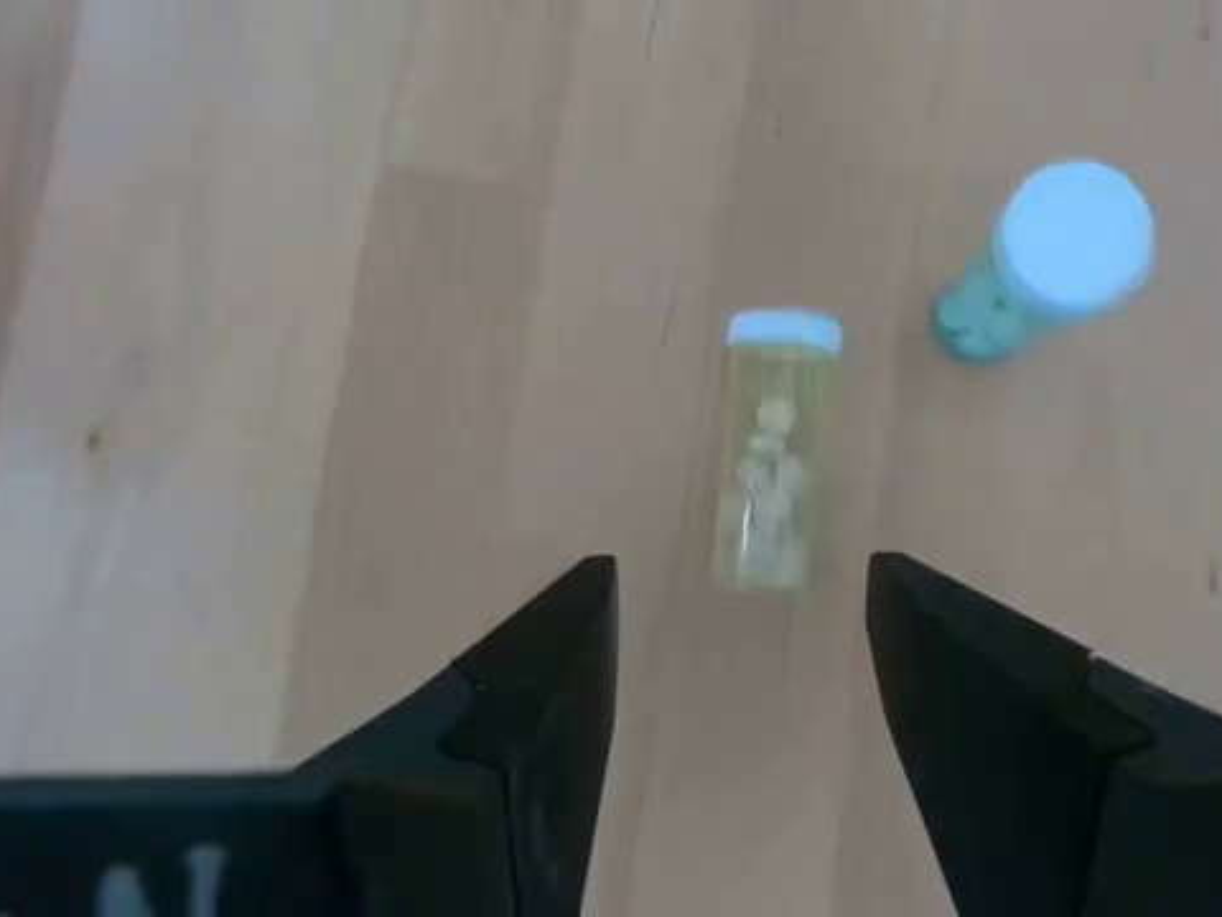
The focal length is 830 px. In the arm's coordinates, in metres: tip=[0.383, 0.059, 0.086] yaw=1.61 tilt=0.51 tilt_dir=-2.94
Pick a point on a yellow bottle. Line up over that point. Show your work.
Yellow bottle: at (772, 480)
Spot straight below the gripper: (757, 589)
Offset right in the image ≈ 0.004 m
Offset up in the image ≈ 0.027 m
Image right, in the arm's axes = (cos(yaw), sin(yaw)) = (cos(1.61), sin(1.61)) = (-0.039, 0.999)
Image up, in the arm's axes = (-sin(yaw), cos(yaw)) = (-0.999, -0.039)
Move = offset right × image right + offset up × image up = 0.004 × (-0.039, 0.999) + 0.027 × (-0.999, -0.039) = (-0.027, 0.003) m
Goal = tip + move = (0.383, 0.059) + (-0.027, 0.003) = (0.356, 0.062) m
Distance to move = √((-0.027)² + 0.003²) = 0.027 m
Already lined up (within 0.02 m)? 0.027 ≥ 0.02, so no
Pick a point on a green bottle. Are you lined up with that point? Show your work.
Green bottle: at (1042, 263)
Spot straight below the gripper: (757, 589)
Offset right in the image ≈ 0.050 m
Offset up in the image ≈ 0.057 m
Image right, in the arm's axes = (cos(yaw), sin(yaw)) = (cos(1.61), sin(1.61)) = (-0.039, 0.999)
Image up, in the arm's axes = (-sin(yaw), cos(yaw)) = (-0.999, -0.039)
Move = offset right × image right + offset up × image up = 0.050 × (-0.039, 0.999) + 0.057 × (-0.999, -0.039) = (-0.059, 0.048) m
Goal = tip + move = (0.383, 0.059) + (-0.059, 0.048) = (0.324, 0.107) m
Distance to move = √((-0.059)² + 0.048²) = 0.076 m
Lined up (within 0.02 m)? 0.076 ≥ 0.02, so no
